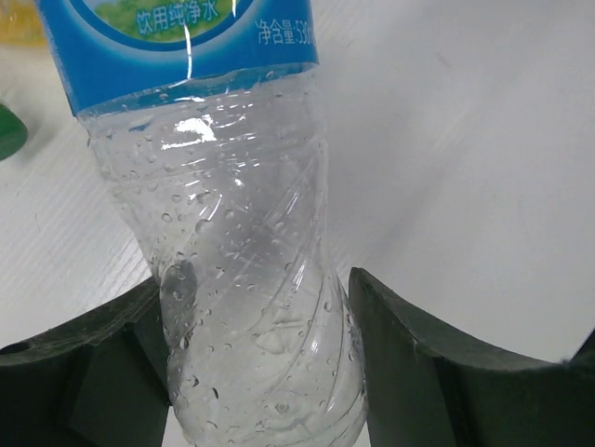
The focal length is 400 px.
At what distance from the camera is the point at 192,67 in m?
0.083

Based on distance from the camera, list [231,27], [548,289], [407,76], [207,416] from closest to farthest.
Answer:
[231,27] < [207,416] < [407,76] < [548,289]

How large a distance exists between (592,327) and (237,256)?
1.039 feet

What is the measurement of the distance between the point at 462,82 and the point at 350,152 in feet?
0.307

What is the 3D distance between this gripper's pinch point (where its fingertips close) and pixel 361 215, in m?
0.139

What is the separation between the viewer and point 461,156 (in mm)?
284

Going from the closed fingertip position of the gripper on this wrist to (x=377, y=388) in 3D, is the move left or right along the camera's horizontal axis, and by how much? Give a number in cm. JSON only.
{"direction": "right", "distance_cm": 2.9}

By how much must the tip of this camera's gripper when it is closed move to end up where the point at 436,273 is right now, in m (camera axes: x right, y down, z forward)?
(0.107, 0.017, 0.136)

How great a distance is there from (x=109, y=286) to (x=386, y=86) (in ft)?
0.737

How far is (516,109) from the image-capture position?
288 mm

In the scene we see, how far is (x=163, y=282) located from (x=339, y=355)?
52 mm

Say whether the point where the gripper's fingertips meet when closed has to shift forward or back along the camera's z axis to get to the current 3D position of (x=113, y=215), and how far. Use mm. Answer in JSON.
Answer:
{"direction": "forward", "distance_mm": 103}

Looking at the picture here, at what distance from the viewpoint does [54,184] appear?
0.807 ft

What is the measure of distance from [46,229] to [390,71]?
24.6 centimetres

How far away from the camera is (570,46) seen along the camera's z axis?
29.3cm

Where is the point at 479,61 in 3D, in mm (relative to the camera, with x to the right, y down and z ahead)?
(126, -112, 283)

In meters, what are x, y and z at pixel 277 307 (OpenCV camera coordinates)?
(-0.005, 0.022, 0.107)

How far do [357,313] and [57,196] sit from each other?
8.40 inches

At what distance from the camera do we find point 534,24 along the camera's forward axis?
0.944ft

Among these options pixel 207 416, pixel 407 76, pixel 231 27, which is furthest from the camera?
pixel 407 76

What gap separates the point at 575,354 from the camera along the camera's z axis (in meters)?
0.303

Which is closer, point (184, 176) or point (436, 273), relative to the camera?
point (184, 176)

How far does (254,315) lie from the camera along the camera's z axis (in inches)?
4.15

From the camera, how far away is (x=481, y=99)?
284 mm

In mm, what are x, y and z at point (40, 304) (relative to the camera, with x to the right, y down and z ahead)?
(-163, 51, 247)

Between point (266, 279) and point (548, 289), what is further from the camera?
point (548, 289)

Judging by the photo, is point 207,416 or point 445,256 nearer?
point 207,416
